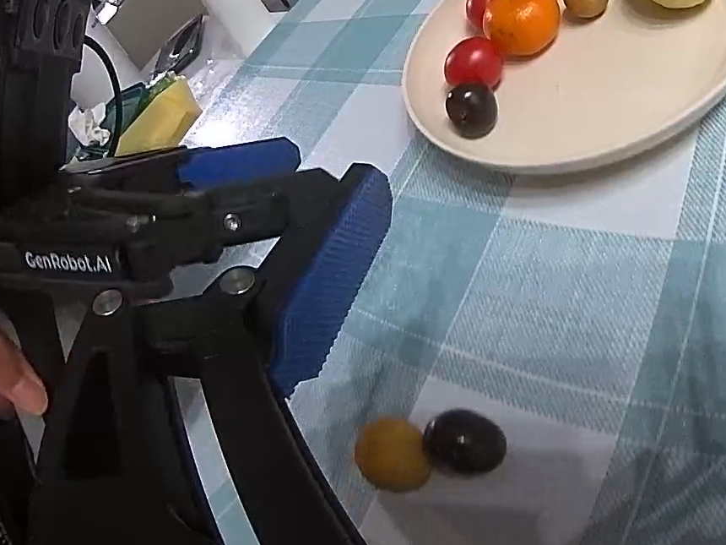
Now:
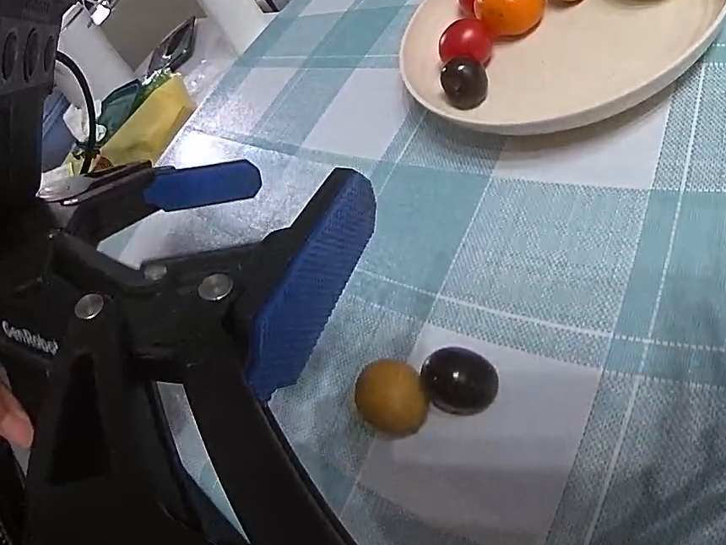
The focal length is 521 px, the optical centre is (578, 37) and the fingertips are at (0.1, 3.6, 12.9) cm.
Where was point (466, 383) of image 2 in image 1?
[472, 447]
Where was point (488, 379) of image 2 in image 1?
[495, 444]
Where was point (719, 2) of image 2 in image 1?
out of view
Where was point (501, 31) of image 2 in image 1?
[513, 51]
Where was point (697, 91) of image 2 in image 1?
[725, 126]
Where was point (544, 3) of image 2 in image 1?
[559, 20]
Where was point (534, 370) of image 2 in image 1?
[545, 433]
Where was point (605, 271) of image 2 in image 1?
[623, 329]
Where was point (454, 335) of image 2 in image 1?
[460, 391]
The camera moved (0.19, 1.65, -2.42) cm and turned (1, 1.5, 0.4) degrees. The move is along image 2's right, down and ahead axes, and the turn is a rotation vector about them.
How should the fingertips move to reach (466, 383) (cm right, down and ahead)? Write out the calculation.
Same point in image 1: (472, 447)
Lens distortion: too large to triangulate
Depth by eye ≈ 14.6 cm
Right of the camera ≈ -3.8 cm
Down from the camera ≈ 11.8 cm
From the fingertips = (right, down, depth) - fingertips = (-3.8, 11.8, 14.6) - (0.1, 3.6, 12.9) = (-3.9, 8.2, 1.7) cm
Between the fingers? no
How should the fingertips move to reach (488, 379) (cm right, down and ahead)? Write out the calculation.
Same point in image 1: (495, 444)
Lens distortion: too large to triangulate
Depth by eye ≈ 15.2 cm
Right of the camera ≈ -3.2 cm
Down from the camera ≈ 12.0 cm
From the fingertips = (right, down, depth) - fingertips = (-3.2, 12.0, 15.2) - (0.1, 3.6, 12.9) = (-3.3, 8.4, 2.3) cm
Between the fingers? no
